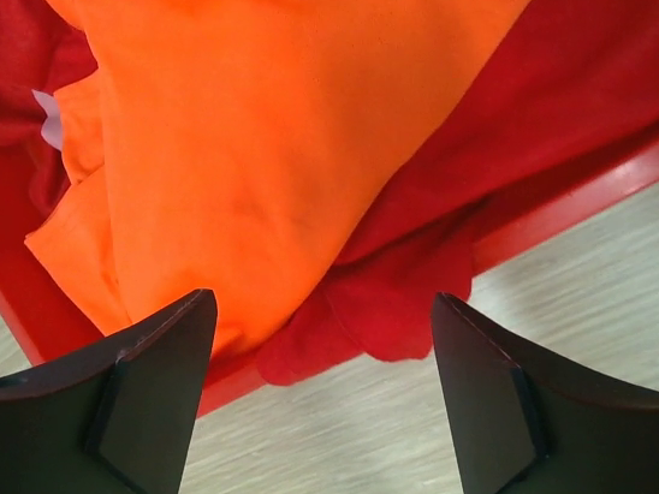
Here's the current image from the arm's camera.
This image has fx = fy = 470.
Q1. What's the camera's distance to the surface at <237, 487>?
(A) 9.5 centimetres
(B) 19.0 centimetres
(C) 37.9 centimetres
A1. (C) 37.9 centimetres

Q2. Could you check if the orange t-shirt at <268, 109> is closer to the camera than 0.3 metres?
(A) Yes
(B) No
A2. (A) Yes

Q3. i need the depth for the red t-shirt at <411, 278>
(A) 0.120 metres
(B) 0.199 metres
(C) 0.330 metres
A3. (B) 0.199 metres

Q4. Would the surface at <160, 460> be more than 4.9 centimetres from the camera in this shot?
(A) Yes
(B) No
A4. (A) Yes

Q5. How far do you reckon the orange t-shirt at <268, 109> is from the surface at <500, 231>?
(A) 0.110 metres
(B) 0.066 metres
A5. (A) 0.110 metres

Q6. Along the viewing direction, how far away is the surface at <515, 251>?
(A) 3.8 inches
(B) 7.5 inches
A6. (B) 7.5 inches

